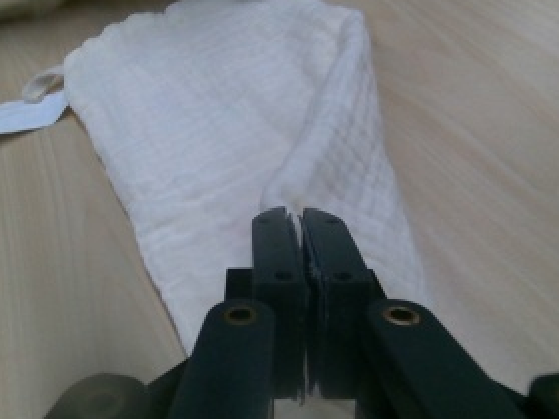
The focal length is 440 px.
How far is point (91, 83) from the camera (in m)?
0.253
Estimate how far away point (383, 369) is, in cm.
6.1
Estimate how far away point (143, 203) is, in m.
0.194
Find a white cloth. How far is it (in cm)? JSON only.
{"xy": [219, 89], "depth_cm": 22.9}
